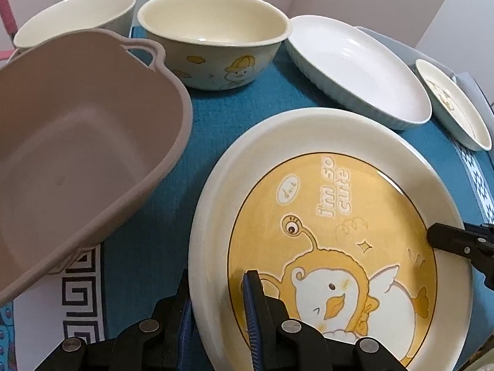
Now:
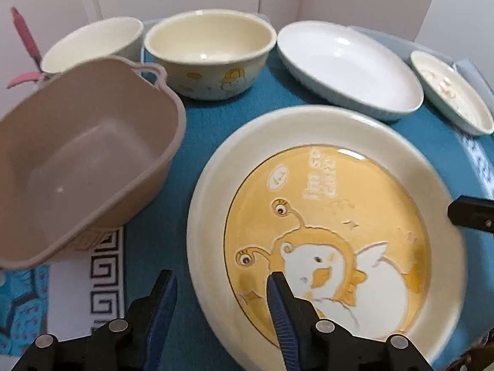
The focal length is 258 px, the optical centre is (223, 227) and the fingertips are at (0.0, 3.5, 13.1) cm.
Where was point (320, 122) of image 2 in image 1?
[334, 128]
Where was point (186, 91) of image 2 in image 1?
[183, 77]
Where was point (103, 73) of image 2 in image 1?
[85, 48]
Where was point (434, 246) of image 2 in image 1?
[440, 268]
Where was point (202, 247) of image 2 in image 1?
[206, 270]
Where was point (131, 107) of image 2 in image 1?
[116, 92]
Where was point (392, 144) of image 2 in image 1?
[405, 157]
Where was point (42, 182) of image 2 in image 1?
[5, 182]
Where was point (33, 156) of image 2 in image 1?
out of view
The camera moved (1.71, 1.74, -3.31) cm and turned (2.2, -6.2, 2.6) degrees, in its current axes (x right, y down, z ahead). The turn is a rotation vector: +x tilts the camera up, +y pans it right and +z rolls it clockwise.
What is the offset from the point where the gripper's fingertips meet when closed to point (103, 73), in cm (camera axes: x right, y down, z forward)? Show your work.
Match in image 1: (85, 48)
Lens distortion: too large to triangulate
Depth by eye ≈ 17.5 cm
Right of the camera ≈ -10.3 cm
Down from the camera ≈ -13.2 cm
From the fingertips = (right, down, depth) − fingertips = (-10.3, -13.2, 17.5) − (0.0, 3.5, 13.1) = (-10.3, -16.7, 4.4) cm
Between the fingers? no
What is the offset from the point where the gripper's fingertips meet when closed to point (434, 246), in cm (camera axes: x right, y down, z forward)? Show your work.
Match in image 1: (440, 268)
Lens distortion: too large to triangulate
Depth by eye ≈ 16.6 cm
Right of the camera ≈ 18.2 cm
Down from the camera ≈ 1.6 cm
From the fingertips = (right, down, depth) − fingertips = (18.2, 1.6, 16.6) − (0.0, 3.5, 13.1) = (18.2, -1.9, 3.5) cm
Between the fingers? no
